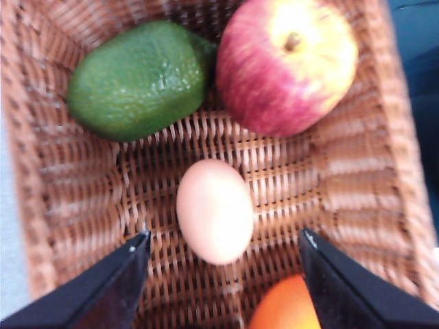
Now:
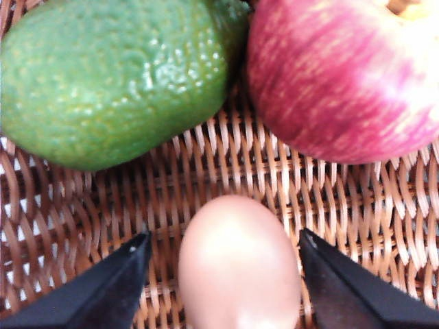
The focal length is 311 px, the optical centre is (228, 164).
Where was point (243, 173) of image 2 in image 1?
[217, 150]
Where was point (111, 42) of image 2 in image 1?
[143, 64]
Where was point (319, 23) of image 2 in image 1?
[245, 54]
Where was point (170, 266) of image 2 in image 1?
[169, 215]
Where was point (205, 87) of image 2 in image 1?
[191, 89]
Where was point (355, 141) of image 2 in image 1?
[272, 115]
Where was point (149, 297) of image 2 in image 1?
[155, 237]
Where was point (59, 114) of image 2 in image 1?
[113, 102]
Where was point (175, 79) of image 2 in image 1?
[175, 84]
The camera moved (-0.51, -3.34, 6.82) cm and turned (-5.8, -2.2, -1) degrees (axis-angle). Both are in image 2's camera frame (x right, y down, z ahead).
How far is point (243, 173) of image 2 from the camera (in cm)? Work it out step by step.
In image 1: (217, 150)
Lens distortion: small
Corrected for the turn = (217, 150) rotated by (5.8, 2.2, 1) degrees = (229, 118)
Disparity in y = 118 - 173 = -55 px
Pixels from centre = 118 - 164 = -46 px
Depth = (focal length * move down - pixels from centre * move ahead) / disparity = (311 * (-3.34) - (-46) * 6.82) / (-55) = (-1038.74 - (-313.72)) / (-55) = -725.02 / (-55) = 13.2 cm
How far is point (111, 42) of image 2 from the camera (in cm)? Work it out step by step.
In image 1: (143, 64)
Lens distortion: small
Corrected for the turn = (143, 64) rotated by (5.8, 2.2, 1) degrees = (155, 28)
Disparity in x = 155 - 111 = 44 px
Pixels from centre = 155 - 228 = -73 px
Depth = (focal length * move right - pixels from centre * move ahead) / disparity = (311 * (-0.51) - (-73) * 6.82) / 44 = (-158.61 - (-497.86)) / 44 = 339.25 / 44 = 7.7 cm
